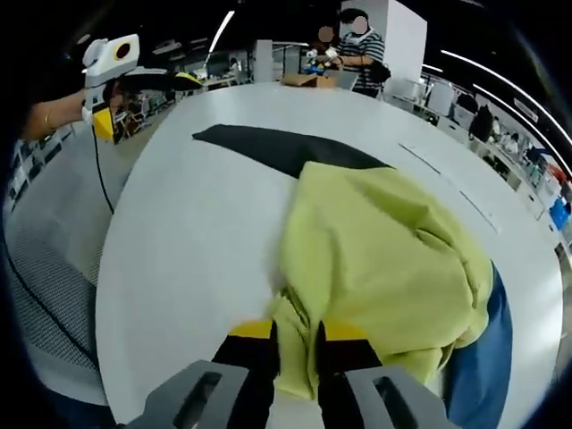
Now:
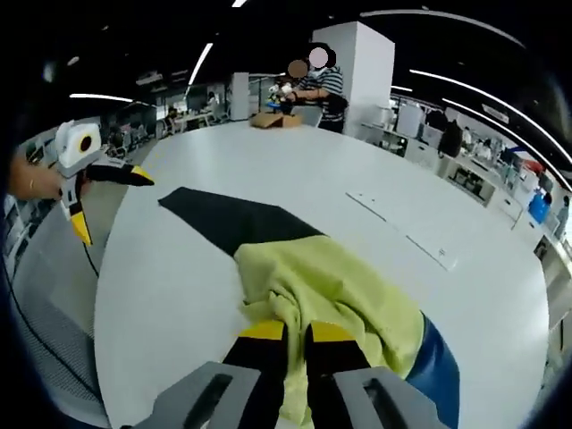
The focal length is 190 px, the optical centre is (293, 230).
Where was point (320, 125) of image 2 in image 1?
[354, 89]
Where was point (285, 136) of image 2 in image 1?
[319, 95]
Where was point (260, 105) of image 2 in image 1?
[285, 72]
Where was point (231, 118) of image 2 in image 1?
[255, 84]
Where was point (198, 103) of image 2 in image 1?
[220, 69]
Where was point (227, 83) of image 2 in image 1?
[250, 50]
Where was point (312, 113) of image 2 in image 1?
[347, 78]
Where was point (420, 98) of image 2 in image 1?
[450, 80]
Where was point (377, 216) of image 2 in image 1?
[431, 167]
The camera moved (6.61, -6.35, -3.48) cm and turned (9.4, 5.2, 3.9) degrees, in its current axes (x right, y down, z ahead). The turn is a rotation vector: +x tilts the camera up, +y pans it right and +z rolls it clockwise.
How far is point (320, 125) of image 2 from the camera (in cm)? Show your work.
Match in image 1: (354, 89)
Lens distortion: too large to triangulate
Estimated depth ≈ 129.4 cm
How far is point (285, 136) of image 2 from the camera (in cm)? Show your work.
Match in image 1: (319, 95)
Lens distortion: too large to triangulate
Estimated depth ≈ 90.9 cm
